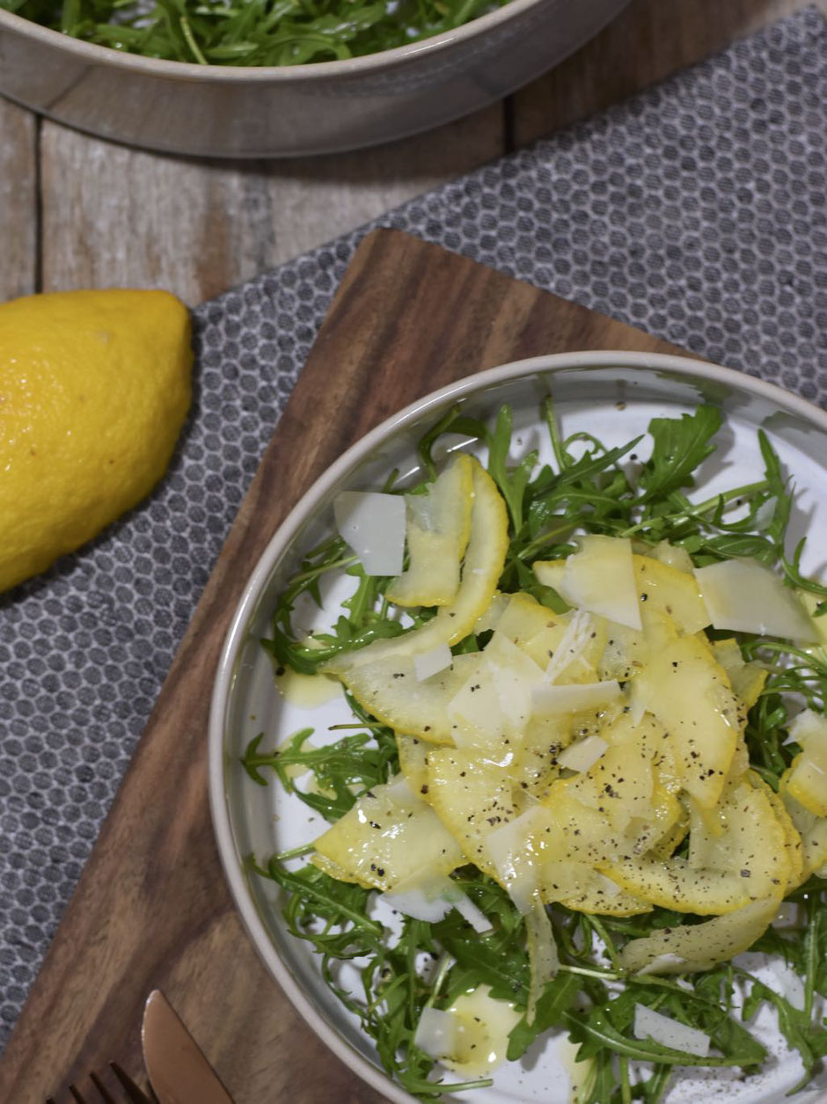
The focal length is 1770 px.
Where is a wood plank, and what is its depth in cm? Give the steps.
Pixel: (225, 204)
Edge pixels: (43, 234), (501, 151)
Size in pixels = sqrt((501 - 43)**2 + (234 - 151)**2) = 465 px
Real size ~ 13.7 cm
Depth = focal length * real size / size in pixels = 1770 * 13.7 / 465 = 52.1 cm
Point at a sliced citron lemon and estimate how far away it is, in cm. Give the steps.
Pixel: (468, 589)
Edge pixels: (349, 687), (506, 512)
Size in pixels = sqrt((506 - 349)**2 + (687 - 512)**2) = 235 px
Real size ~ 6.1 cm
Depth = focal length * real size / size in pixels = 1770 * 6.1 / 235 = 45.9 cm
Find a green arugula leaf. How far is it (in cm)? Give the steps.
Pixel: (678, 450)
Edge pixels: (643, 500), (710, 406)
Size in pixels = sqrt((710 - 643)**2 + (500 - 406)**2) = 115 px
Real size ~ 3.1 cm
Depth = focal length * real size / size in pixels = 1770 * 3.1 / 115 = 47.7 cm
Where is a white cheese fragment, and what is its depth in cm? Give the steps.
Pixel: (752, 601)
Edge pixels: (695, 571), (815, 632)
Size in pixels = sqrt((815 - 695)**2 + (632 - 571)**2) = 135 px
Real size ~ 3.5 cm
Depth = focal length * real size / size in pixels = 1770 * 3.5 / 135 = 45.9 cm
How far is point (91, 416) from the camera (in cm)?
46.3
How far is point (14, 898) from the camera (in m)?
0.494
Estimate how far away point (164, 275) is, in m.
0.523
